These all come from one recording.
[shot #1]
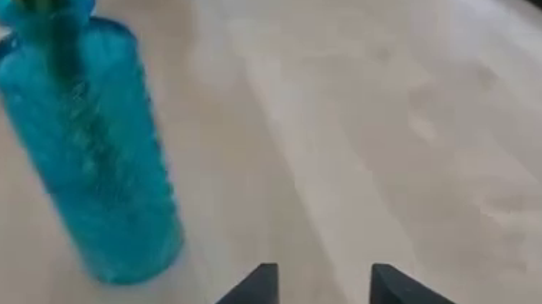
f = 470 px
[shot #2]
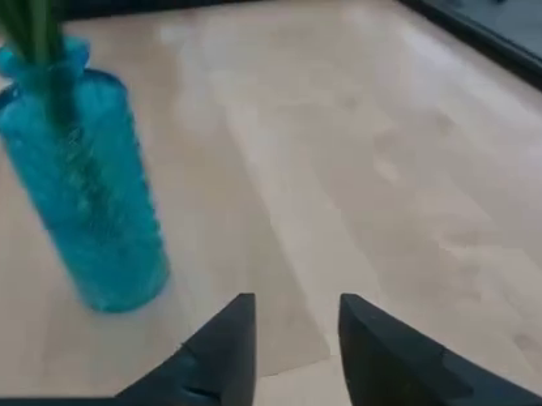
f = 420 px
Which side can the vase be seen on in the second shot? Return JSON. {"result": "left"}
